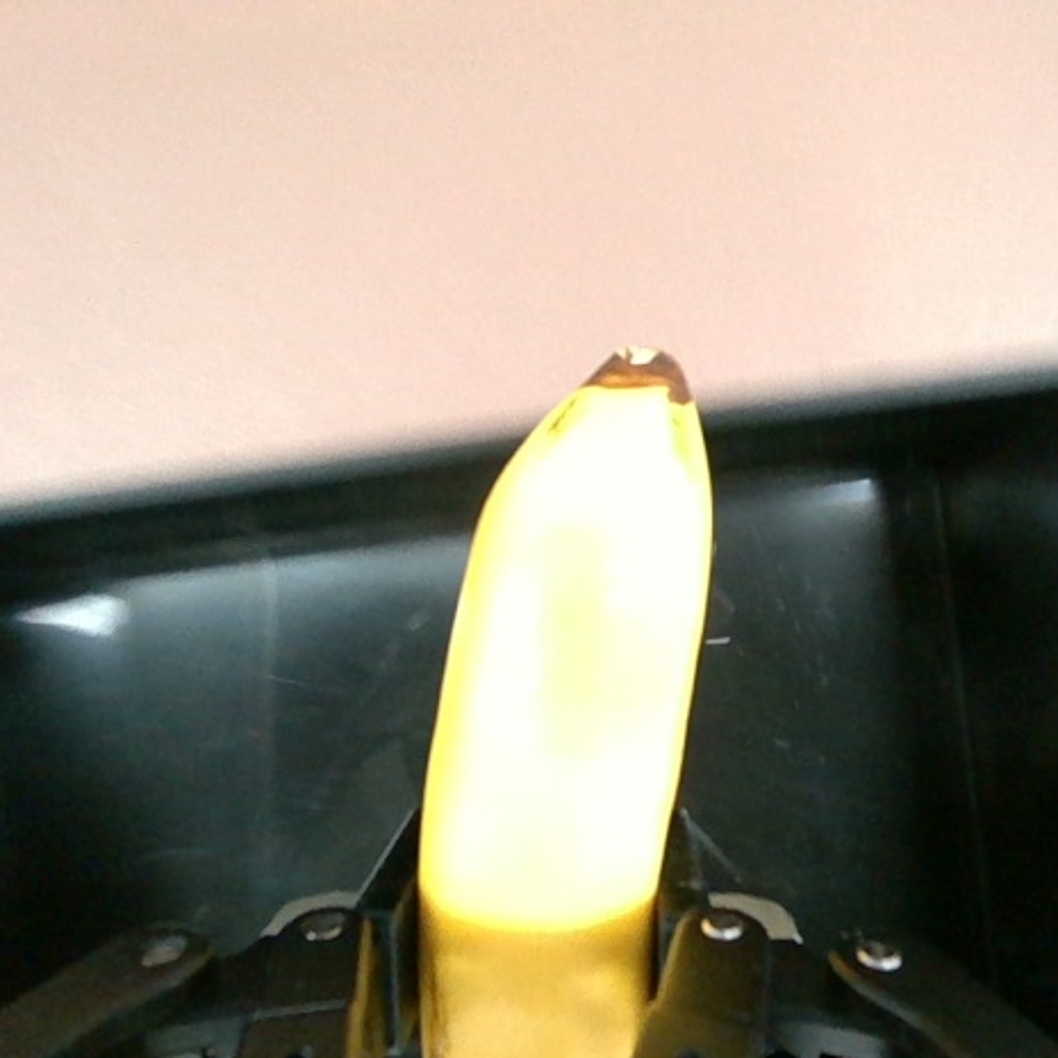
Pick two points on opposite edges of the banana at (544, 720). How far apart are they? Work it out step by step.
Actual span: about 3.6 cm
Endpoints: (437, 705), (684, 741)
Span in pixels = sqrt((684 - 437)^2 + (741 - 705)^2) = 250 px
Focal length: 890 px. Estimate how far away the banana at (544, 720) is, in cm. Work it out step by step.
Distance = focal length * actual span / span in pixels = 890 * 3.6 / 250 = 12.8 cm
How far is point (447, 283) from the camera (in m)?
0.260
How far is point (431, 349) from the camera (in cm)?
26.0
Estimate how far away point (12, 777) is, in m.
0.267
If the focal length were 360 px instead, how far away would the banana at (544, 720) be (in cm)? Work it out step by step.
Distance = focal length * actual span / span in pixels = 360 * 3.6 / 250 = 5.2 cm
